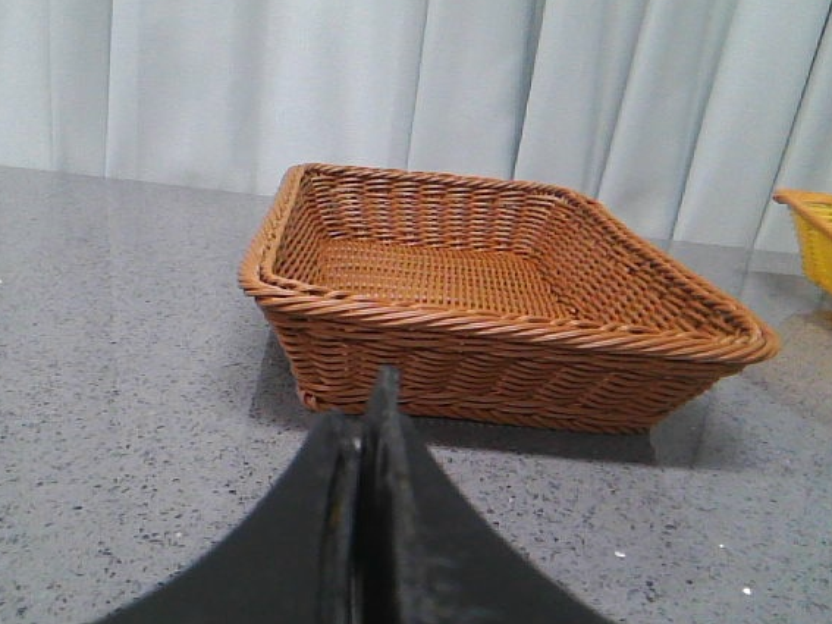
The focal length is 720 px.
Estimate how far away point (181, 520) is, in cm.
25.7
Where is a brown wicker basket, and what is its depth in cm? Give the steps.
Position in the image: (487, 347)
Opposite edges: (240, 280), (764, 322)
Size in pixels = √((764 − 240)² + (322 − 280)²) = 526 px
Actual size ≈ 23.9 cm
Depth = focal length × actual size ÷ size in pixels = 720 × 23.9 ÷ 526 = 32.7 cm
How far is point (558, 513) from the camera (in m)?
0.288
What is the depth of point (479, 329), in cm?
29.0
